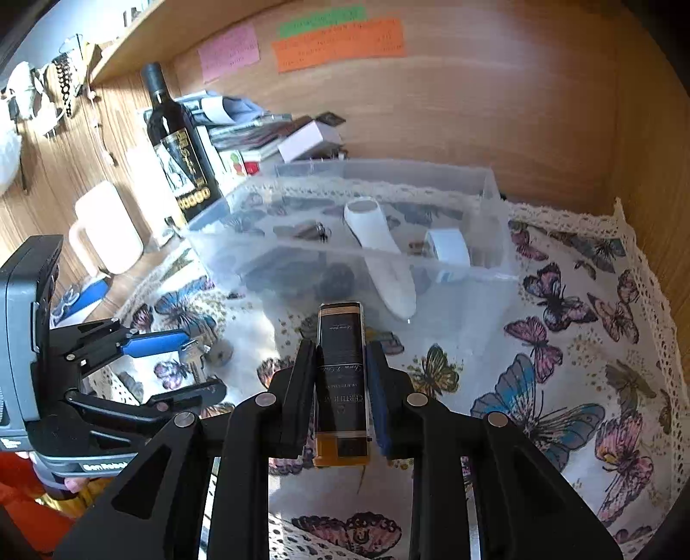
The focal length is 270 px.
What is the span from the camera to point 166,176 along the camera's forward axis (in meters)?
0.307

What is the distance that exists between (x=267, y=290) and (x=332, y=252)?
94 mm

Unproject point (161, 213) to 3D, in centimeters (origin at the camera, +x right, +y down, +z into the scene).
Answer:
(-34.7, -14.2, 42.4)

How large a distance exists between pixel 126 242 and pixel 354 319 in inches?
17.01

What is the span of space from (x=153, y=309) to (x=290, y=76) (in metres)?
0.394

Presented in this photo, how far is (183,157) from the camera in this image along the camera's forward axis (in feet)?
0.969

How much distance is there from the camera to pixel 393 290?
6.23 inches

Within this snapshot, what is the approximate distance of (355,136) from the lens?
14.55 inches

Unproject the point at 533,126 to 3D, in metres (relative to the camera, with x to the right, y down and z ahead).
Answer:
(0.267, -0.219, 0.240)

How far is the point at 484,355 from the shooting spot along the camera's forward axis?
0.160 m

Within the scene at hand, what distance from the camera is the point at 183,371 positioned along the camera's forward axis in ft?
0.613

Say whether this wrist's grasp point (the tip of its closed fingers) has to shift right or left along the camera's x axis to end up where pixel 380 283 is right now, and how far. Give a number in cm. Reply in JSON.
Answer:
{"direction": "right", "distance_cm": 2.4}

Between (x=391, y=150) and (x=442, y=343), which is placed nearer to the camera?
(x=442, y=343)

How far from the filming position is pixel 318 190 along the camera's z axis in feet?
1.154

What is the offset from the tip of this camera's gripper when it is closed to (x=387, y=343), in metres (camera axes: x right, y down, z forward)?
(0.033, 0.004, 0.053)

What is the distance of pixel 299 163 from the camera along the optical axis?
29.1 centimetres

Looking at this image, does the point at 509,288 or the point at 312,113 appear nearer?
the point at 509,288

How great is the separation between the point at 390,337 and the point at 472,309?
2.55 inches

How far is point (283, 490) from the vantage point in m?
0.116

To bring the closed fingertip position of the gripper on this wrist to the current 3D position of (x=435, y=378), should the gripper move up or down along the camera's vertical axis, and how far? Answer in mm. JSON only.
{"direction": "down", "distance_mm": 24}

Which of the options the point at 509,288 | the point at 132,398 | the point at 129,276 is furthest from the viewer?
the point at 129,276

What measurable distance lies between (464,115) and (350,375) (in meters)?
0.366

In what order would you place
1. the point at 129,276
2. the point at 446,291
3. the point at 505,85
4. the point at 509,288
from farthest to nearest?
1. the point at 129,276
2. the point at 505,85
3. the point at 446,291
4. the point at 509,288

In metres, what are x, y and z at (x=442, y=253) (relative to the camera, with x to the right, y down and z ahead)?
(0.081, -0.025, 0.195)

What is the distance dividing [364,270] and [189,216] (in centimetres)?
33.5

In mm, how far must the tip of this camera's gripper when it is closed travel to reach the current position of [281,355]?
75

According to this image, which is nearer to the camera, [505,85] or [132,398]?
[132,398]
